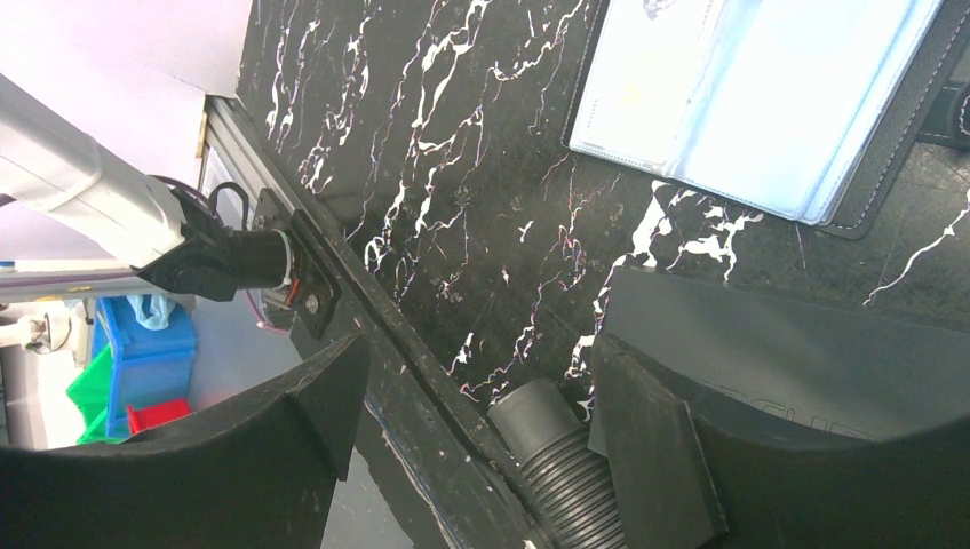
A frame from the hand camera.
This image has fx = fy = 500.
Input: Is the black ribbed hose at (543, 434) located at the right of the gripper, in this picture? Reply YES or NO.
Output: YES
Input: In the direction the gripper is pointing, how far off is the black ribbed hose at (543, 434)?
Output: 28 mm
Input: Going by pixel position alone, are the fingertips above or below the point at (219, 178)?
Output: below
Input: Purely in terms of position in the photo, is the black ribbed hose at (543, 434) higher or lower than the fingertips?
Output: lower
